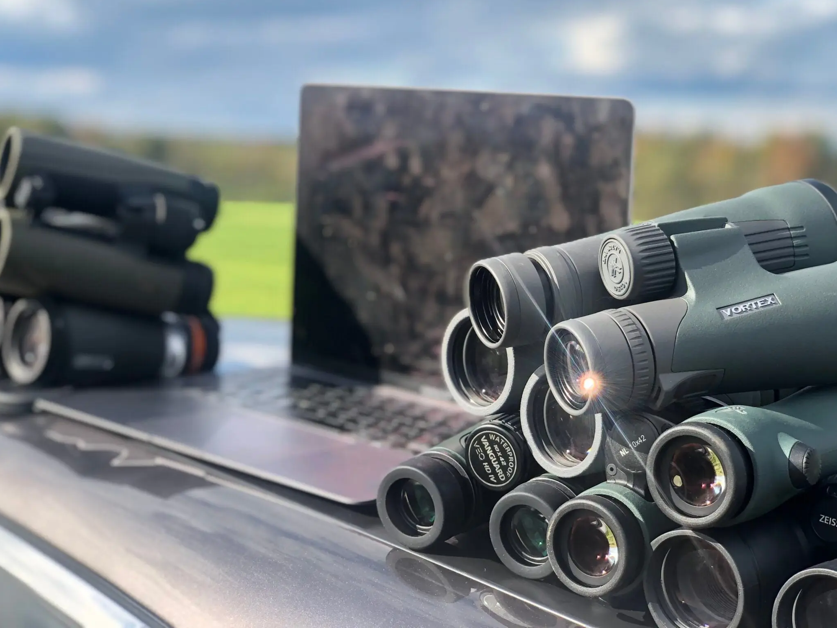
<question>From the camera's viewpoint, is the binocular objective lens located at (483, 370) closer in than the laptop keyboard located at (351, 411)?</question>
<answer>Yes.</answer>
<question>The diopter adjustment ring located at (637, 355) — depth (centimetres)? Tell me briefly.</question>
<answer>Depth: 58.6 cm.</answer>
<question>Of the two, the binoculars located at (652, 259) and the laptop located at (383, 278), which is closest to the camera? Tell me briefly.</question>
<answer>The binoculars is closer.</answer>
